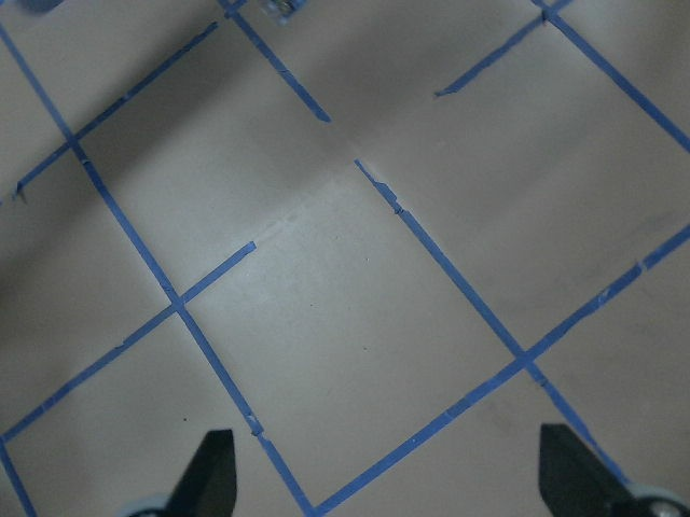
Input: Estimate the true distance between the surface at [591, 199] and the surface at [78, 224].
Output: Best guess: 21.0in.
Input: Can you see whether the surface at [78, 224] or the surface at [591, 199] is farther from the camera?
Output: It's the surface at [78, 224].
Input: How far is the surface at [194, 115] away from the surface at [67, 259]?
Output: Roughly 8.3in.
Input: How far from the camera would you say the surface at [325, 210] is?
Output: About 19.9in from the camera.
Input: So how far is the surface at [221, 438] from the surface at [316, 157]?
Output: ~16.1in
